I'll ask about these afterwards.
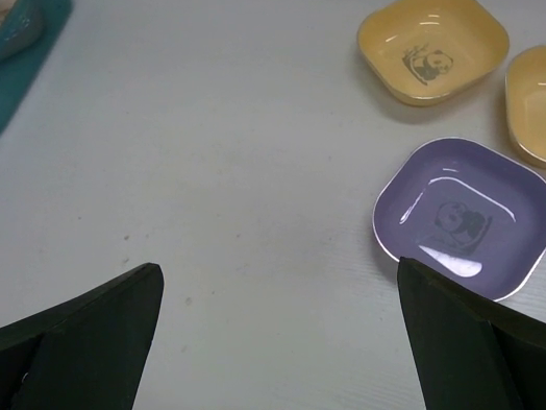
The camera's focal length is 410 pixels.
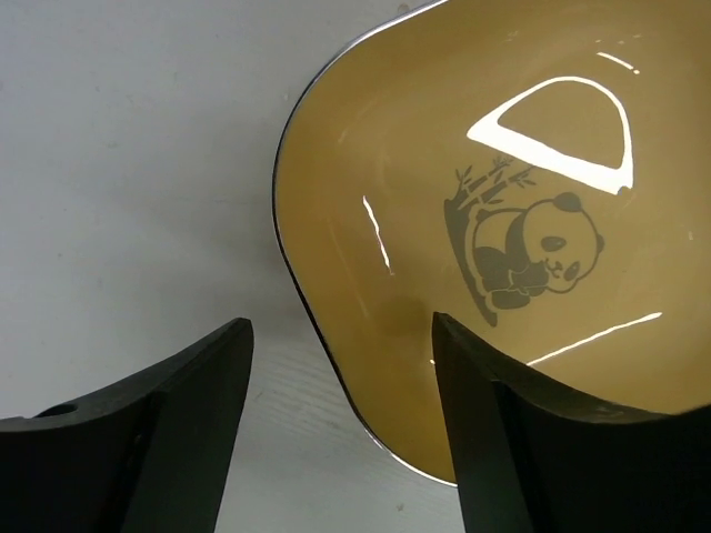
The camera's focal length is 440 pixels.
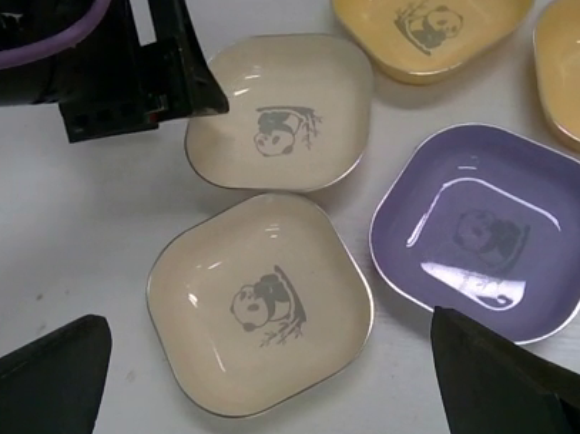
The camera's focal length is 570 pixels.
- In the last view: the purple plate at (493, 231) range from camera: 40.5 centimeters
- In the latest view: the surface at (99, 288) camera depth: 44.3 centimeters
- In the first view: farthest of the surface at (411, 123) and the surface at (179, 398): The surface at (411, 123)
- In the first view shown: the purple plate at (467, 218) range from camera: 38.8 centimeters
